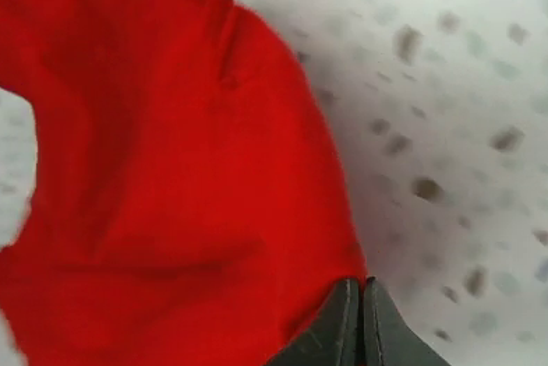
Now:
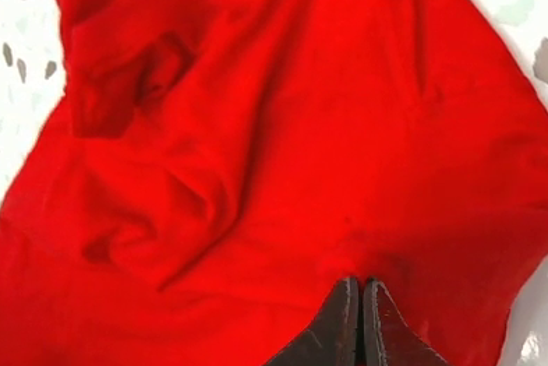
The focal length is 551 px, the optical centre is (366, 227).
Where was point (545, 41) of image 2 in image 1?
out of view
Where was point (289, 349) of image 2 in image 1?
on the gripper
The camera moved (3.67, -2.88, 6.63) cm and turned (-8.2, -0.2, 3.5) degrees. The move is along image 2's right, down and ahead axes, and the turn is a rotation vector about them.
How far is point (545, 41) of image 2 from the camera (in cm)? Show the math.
Same point in image 1: out of view, so can't triangulate
Estimated depth ≈ 25.1 cm
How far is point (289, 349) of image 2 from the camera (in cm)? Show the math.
Same point in image 1: it moves with the camera, so can't triangulate
Estimated depth ≈ 9.6 cm
